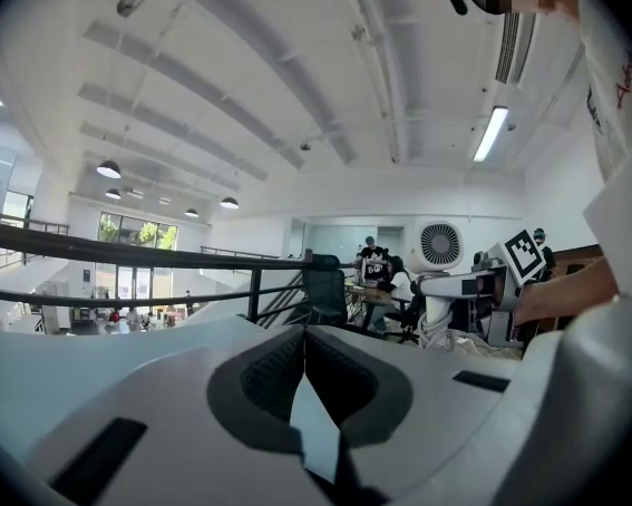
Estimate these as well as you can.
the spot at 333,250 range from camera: 6.05 metres
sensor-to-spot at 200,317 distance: 2.05 metres
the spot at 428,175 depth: 3.31 metres
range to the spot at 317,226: 6.42 metres
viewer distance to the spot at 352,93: 2.04 metres
